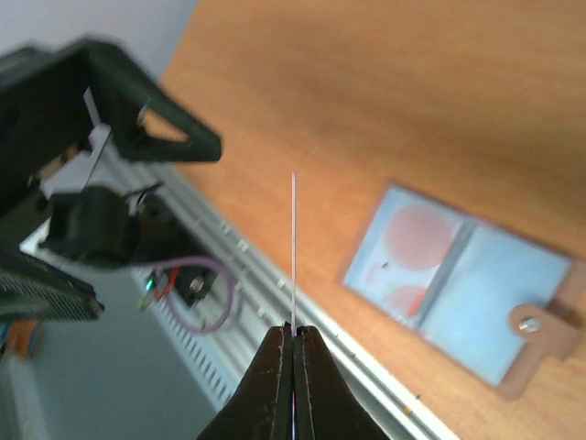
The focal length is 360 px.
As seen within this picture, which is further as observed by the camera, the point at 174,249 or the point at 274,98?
the point at 174,249

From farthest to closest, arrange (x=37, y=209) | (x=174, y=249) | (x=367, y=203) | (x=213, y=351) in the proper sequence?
(x=174, y=249) > (x=213, y=351) > (x=367, y=203) > (x=37, y=209)

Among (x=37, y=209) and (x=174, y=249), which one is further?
(x=174, y=249)

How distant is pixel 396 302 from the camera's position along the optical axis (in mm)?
286

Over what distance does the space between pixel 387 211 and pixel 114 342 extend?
17.89 inches

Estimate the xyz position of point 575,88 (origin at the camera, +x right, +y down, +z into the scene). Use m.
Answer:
(0.199, -0.090, 0.248)

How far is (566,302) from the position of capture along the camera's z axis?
9.08 inches

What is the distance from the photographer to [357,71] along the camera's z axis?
1.185 feet

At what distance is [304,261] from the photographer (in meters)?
0.360

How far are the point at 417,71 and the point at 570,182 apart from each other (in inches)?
6.12

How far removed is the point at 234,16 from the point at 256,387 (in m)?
0.546

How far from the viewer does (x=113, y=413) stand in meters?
0.502

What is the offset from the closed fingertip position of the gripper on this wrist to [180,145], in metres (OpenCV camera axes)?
(-0.058, -0.072, 0.094)

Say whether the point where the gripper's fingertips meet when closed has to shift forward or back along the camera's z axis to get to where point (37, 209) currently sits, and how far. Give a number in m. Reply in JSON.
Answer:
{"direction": "forward", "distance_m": 0.081}

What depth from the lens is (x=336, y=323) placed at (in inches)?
12.87

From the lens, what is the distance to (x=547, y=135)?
25.3cm

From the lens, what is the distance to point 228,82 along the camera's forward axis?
1.595ft

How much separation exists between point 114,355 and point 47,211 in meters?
0.424

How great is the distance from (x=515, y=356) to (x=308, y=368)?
22.5cm

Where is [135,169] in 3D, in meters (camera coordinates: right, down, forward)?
(-0.255, -0.080, 0.592)

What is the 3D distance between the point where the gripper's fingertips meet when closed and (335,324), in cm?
24.4

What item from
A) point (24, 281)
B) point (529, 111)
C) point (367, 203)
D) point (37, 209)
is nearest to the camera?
point (24, 281)

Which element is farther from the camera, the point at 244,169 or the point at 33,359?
the point at 33,359

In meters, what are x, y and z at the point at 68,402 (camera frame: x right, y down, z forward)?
(-0.364, 0.303, 0.583)

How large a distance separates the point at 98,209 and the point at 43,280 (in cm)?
29.0

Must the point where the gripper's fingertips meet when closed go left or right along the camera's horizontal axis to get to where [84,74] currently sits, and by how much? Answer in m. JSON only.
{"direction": "left", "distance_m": 0.103}

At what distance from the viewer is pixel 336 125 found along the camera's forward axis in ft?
1.199
